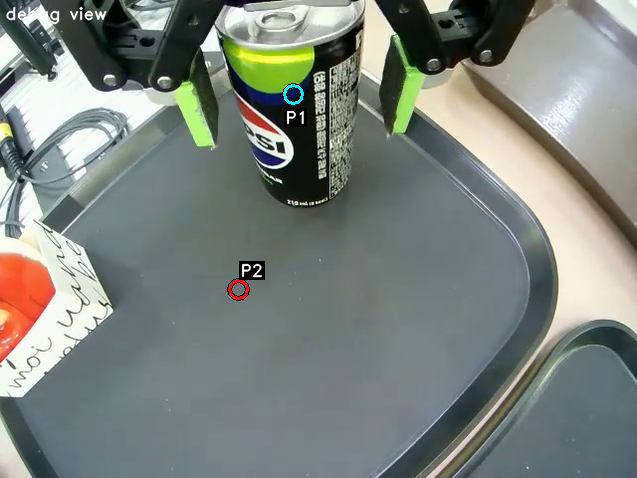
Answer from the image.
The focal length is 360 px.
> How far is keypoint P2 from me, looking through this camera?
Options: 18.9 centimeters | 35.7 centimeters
18.9 centimeters
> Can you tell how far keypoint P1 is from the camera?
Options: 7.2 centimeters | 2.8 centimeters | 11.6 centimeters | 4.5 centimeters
11.6 centimeters
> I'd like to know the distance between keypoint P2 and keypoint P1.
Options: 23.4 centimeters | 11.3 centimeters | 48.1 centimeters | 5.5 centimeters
11.3 centimeters
